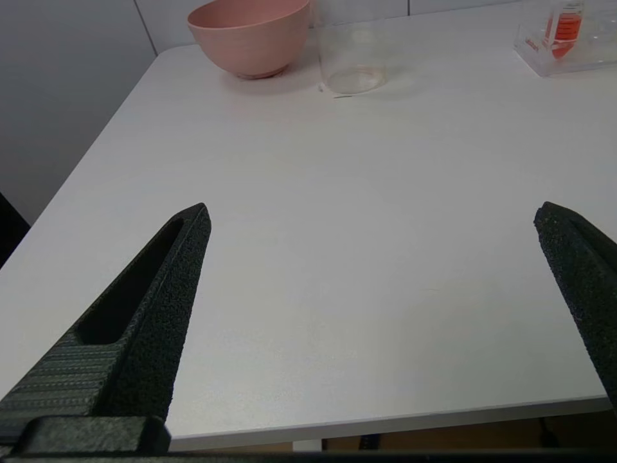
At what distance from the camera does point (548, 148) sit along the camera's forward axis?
0.33 meters

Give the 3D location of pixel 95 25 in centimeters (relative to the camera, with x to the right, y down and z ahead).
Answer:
(-32.2, -31.3, 65.2)

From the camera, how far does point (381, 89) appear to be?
1.461 feet

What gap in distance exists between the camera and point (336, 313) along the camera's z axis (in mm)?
257

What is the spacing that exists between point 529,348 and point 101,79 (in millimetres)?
751

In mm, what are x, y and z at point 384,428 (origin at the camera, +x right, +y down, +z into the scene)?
(39, 100, 209)

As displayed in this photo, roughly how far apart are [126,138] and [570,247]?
0.46 metres

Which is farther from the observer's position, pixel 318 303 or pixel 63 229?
pixel 63 229

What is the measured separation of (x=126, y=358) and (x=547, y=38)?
0.50 m

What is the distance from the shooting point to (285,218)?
0.33 m

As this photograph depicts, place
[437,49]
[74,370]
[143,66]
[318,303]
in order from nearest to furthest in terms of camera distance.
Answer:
[74,370]
[318,303]
[437,49]
[143,66]

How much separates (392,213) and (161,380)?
0.805 ft

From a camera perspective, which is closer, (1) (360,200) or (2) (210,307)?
(2) (210,307)

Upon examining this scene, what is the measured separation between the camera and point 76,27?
25.84 inches

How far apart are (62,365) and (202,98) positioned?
1.542 ft

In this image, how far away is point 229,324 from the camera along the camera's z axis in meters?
0.27

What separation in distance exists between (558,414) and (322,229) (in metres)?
0.19

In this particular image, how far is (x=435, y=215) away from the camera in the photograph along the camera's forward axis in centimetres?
30.0

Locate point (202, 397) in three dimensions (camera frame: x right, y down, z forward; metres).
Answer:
(-0.058, 0.092, 0.236)

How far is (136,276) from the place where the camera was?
0.09 meters

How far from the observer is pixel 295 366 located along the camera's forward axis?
0.24m

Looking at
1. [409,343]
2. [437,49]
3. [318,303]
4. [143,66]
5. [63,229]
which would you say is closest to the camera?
[409,343]

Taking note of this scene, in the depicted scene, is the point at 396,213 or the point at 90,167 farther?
the point at 90,167
